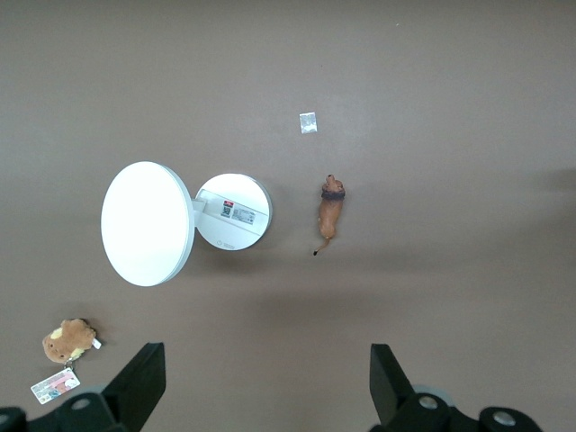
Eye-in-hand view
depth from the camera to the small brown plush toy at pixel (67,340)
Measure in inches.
Roughly 22.7 in from the viewpoint.
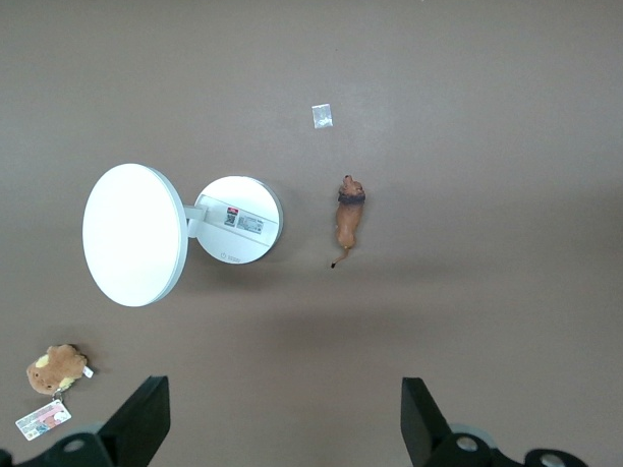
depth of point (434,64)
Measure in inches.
Roughly 20.2 in from the viewpoint.
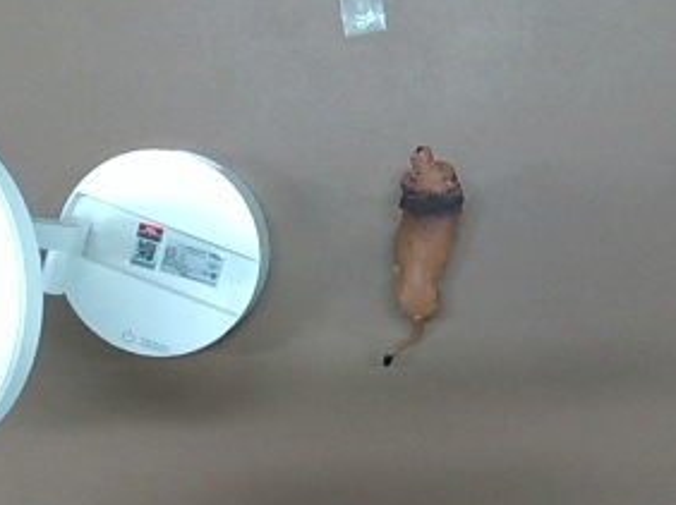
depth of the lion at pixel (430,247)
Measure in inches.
Roughly 19.5 in from the viewpoint.
